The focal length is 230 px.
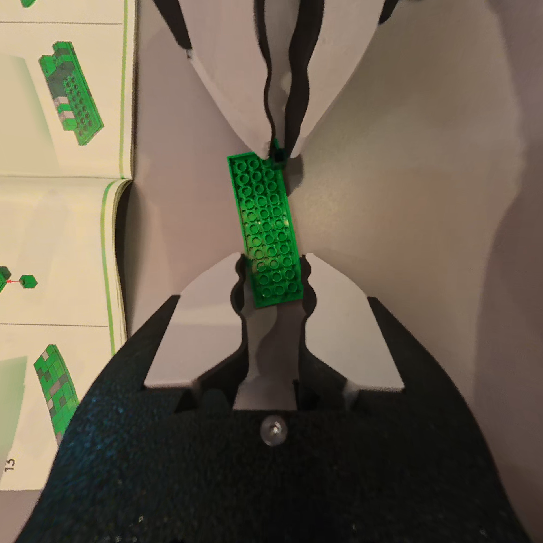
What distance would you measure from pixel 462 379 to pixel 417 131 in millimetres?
165

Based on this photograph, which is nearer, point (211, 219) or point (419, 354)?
point (419, 354)

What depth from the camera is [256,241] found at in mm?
143

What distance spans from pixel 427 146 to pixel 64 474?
22.1cm

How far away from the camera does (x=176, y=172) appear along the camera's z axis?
14.9 centimetres

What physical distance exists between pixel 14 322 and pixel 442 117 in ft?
0.994

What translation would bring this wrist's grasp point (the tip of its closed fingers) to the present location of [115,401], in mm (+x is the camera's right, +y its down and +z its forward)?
(-40, 42, -86)

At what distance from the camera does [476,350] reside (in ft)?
0.484

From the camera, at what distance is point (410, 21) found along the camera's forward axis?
15.6 cm

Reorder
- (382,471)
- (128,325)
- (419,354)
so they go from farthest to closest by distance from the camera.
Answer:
(128,325) > (419,354) > (382,471)

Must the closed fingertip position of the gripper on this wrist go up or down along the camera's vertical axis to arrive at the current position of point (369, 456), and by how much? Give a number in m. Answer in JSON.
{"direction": "down", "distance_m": 0.046}

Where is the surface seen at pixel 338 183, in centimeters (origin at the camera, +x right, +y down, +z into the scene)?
(4.4, -5.8, 15.1)

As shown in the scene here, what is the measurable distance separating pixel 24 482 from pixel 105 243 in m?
0.154

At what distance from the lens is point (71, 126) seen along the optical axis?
5.78 inches

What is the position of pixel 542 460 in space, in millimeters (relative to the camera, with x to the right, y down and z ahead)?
(172, 120, 144)

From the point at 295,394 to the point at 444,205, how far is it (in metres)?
0.158

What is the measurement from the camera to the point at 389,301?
14.8cm

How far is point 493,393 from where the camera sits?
0.146 m

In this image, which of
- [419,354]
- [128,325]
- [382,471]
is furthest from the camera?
[128,325]

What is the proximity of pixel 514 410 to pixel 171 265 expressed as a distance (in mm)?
239

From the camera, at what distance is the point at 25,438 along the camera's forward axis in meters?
0.139

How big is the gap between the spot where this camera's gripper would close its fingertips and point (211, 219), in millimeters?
47

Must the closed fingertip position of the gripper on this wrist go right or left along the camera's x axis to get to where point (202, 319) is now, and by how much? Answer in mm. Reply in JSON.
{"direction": "left", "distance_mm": 25}

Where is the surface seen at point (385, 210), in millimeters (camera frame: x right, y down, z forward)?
(75, -40, 151)

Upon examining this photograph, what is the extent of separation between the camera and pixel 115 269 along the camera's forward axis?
133 millimetres

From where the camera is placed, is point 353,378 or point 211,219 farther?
point 211,219

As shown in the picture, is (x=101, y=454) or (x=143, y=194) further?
(x=143, y=194)
